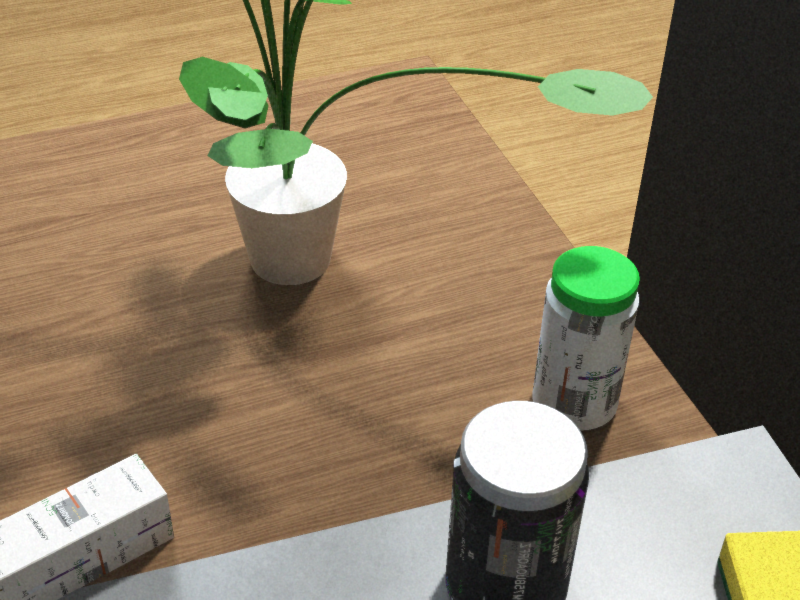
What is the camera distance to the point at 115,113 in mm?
2278

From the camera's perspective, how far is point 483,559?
27.55 inches

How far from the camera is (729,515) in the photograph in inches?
32.08

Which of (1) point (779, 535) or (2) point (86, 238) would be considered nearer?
(1) point (779, 535)

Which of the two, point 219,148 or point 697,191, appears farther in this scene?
point 697,191

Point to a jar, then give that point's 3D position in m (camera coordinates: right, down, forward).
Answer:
(586, 334), at (0.119, 0.022, 0.799)

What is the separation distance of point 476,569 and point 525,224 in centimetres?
39.2

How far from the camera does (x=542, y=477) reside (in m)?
0.67

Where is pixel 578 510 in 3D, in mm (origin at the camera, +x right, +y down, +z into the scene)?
(98, 115, 686)

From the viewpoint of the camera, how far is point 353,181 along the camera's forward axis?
107.0 centimetres

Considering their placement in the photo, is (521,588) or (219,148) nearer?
(521,588)

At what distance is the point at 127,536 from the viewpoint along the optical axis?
0.77 metres

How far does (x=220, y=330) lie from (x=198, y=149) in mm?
231

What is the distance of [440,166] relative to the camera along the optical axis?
108.8 cm

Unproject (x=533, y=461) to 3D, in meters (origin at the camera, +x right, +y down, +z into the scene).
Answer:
(0.072, 0.087, 0.674)

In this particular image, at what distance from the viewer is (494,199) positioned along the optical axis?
105.6 cm

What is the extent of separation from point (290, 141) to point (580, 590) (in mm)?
343

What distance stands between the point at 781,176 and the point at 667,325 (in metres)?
0.33
